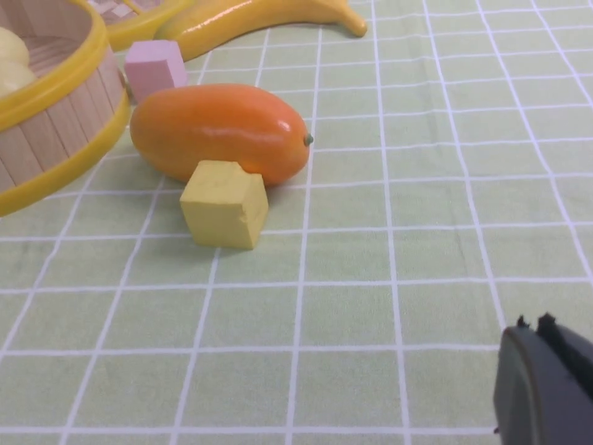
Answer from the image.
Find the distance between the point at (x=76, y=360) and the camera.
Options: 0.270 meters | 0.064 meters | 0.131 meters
0.270 meters
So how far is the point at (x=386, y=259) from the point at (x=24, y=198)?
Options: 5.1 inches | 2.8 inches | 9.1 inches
9.1 inches
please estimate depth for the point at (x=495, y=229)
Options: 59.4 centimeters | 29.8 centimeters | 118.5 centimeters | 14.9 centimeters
29.8 centimeters
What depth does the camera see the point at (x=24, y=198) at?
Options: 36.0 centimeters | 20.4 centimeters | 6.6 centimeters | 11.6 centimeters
36.0 centimeters
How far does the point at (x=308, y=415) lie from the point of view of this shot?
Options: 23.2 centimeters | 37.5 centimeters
23.2 centimeters
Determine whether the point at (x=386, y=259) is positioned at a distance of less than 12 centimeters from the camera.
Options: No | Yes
No
